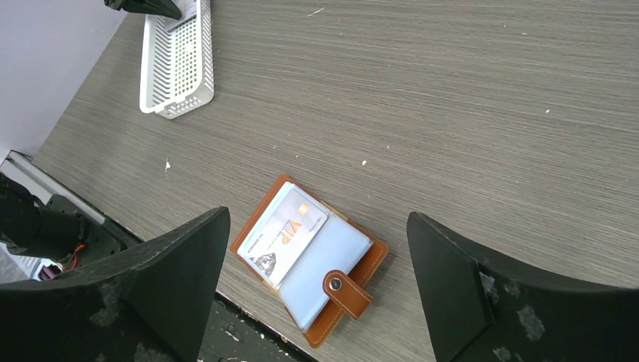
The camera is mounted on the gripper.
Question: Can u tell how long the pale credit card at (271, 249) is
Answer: 89 mm

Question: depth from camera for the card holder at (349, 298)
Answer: 251 mm

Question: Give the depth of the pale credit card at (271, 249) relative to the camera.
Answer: 335 mm

